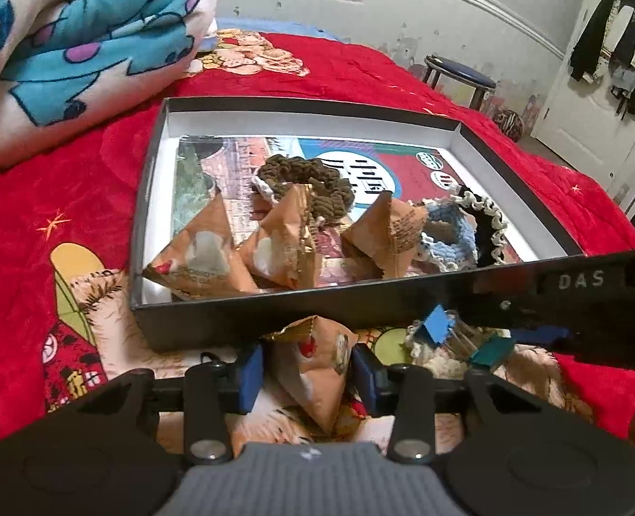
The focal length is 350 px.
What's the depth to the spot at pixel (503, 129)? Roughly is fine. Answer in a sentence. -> The spot at pixel (503, 129) sits 1.91 meters from the camera.
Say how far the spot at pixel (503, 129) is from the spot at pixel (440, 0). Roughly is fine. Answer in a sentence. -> The actual distance between the spot at pixel (503, 129) and the spot at pixel (440, 0) is close to 1.01 meters.
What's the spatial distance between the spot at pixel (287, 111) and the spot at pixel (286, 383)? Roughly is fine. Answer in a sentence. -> Going straight from the spot at pixel (287, 111) to the spot at pixel (286, 383) covers 0.25 meters.
